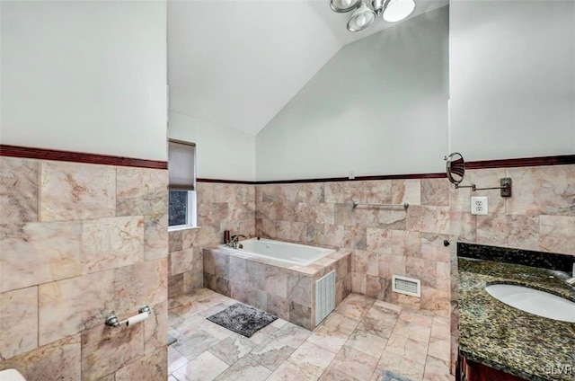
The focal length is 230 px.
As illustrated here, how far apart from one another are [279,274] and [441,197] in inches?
76.9

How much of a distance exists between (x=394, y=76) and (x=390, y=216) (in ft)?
5.65

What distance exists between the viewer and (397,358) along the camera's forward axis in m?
1.85

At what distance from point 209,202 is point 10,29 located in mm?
2577

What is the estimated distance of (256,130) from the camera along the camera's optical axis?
4035 mm

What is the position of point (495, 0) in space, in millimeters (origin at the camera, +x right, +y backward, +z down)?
(1374, -1515, -1255)

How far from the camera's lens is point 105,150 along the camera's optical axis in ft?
3.88

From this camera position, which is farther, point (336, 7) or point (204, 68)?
point (204, 68)

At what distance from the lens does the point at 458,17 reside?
5.43ft

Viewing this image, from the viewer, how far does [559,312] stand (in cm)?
101

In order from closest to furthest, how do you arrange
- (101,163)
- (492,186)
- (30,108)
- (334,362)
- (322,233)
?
(30,108) < (101,163) < (492,186) < (334,362) < (322,233)

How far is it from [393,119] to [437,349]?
241cm

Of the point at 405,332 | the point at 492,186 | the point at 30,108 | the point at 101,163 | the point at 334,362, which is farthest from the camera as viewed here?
the point at 405,332

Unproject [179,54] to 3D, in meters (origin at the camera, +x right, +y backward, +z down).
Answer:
(-1.15, -2.45, -1.45)

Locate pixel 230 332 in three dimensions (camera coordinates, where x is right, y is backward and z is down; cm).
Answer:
(-55, -221, 137)

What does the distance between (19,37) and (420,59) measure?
3.29m

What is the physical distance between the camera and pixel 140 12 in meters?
1.28

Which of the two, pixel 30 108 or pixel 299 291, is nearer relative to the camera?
pixel 30 108

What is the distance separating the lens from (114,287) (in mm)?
1205

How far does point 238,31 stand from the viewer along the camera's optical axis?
2.50m

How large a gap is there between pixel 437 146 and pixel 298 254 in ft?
7.35

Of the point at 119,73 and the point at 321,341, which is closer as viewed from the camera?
the point at 119,73

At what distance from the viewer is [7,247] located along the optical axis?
921 mm
